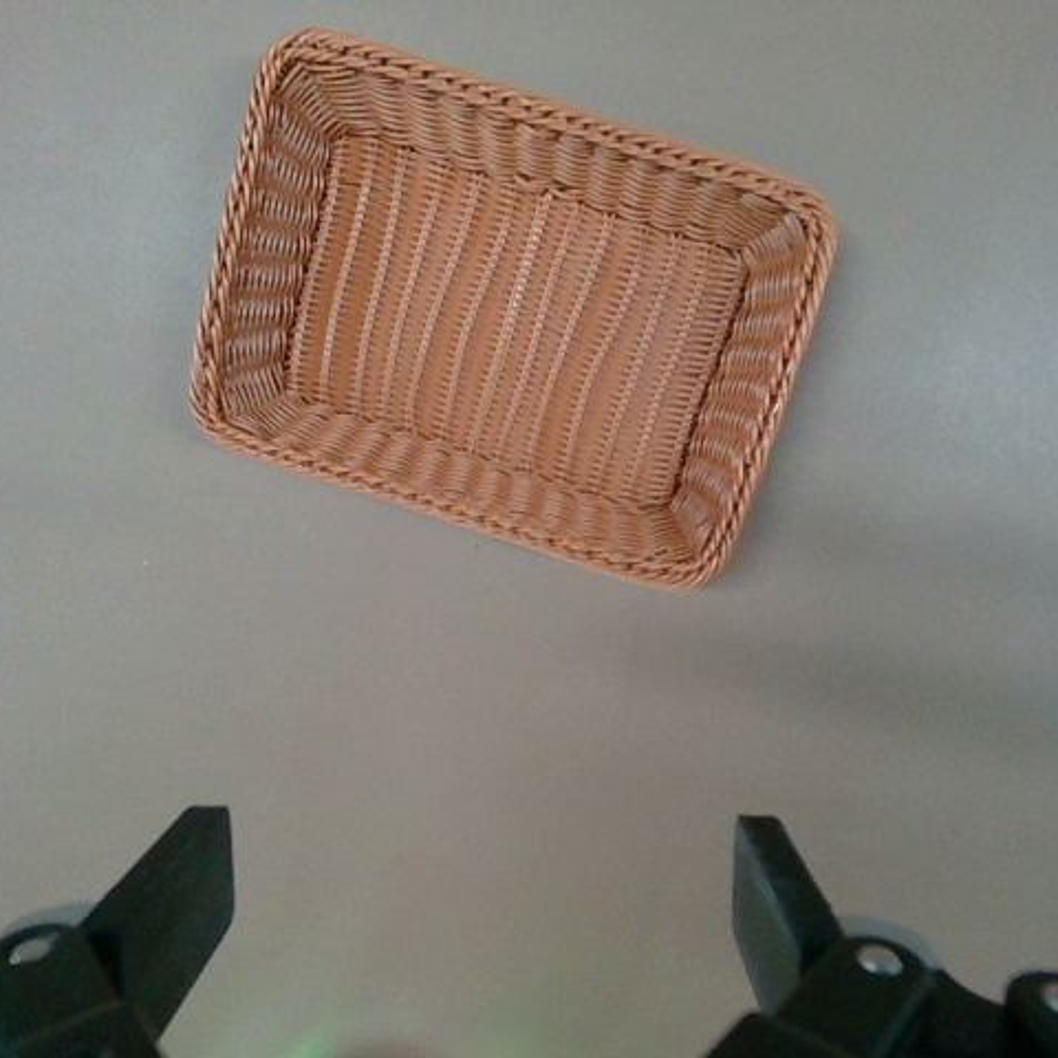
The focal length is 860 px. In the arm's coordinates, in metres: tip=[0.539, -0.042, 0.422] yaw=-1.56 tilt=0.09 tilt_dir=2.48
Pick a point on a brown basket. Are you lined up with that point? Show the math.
Brown basket: at (499, 309)
Where the gripper would land: (554, 546)
Error right in the image ≈ -0.035 m
Error up in the image ≈ 0.147 m
Image right, in the arm's axes = (cos(yaw), sin(yaw)) = (cos(-1.56), sin(-1.56)) = (0.011, -1.000)
Image up, in the arm's axes = (-sin(yaw), cos(yaw)) = (1.000, 0.011)
Move = error right * image right + error up * image up = -0.035 * (0.011, -1.000) + 0.147 * (1.000, 0.011) = (0.147, 0.037) m
Goal = tip + move = (0.539, -0.042) + (0.147, 0.037) = (0.686, -0.005) m
Distance to move = sqrt(0.147^2 + 0.037^2) = 0.152 m
Lined up (within 0.02 m)? 0.152 >= 0.02, so no
